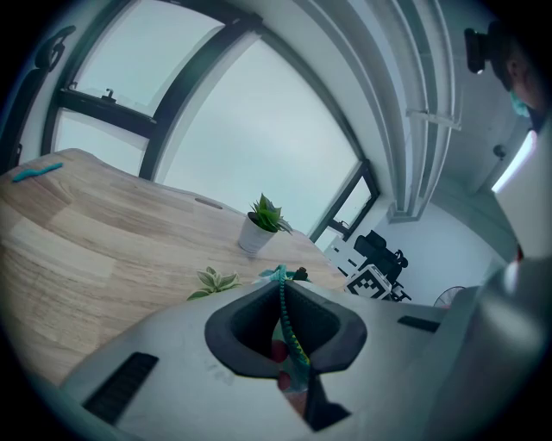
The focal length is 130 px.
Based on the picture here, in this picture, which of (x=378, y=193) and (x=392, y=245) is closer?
(x=378, y=193)

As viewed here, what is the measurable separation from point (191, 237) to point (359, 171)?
1691 millimetres

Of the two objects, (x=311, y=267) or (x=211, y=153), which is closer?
(x=311, y=267)

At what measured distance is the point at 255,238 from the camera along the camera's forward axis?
36.5cm

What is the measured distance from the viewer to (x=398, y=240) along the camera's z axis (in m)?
2.203

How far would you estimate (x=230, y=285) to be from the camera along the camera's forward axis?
17.3 cm

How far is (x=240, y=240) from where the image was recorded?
0.389 meters

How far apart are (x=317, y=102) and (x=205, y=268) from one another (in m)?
1.262

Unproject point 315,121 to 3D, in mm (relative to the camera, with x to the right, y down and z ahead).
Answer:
(302, -787, 891)

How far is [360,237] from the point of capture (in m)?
1.530

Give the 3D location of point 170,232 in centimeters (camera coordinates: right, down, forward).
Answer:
(-25.8, 3.5, 26.0)

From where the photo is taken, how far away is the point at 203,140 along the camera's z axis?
65.8 cm

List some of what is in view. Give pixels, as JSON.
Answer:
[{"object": "teal zipper", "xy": [281, 303]}, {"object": "blue pen", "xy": [36, 172]}]

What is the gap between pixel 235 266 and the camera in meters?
0.307

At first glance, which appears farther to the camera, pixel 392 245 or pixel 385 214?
pixel 392 245

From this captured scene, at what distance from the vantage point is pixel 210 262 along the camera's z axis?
0.270 meters

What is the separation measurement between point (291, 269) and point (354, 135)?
1373mm

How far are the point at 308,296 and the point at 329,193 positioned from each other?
1.485 metres
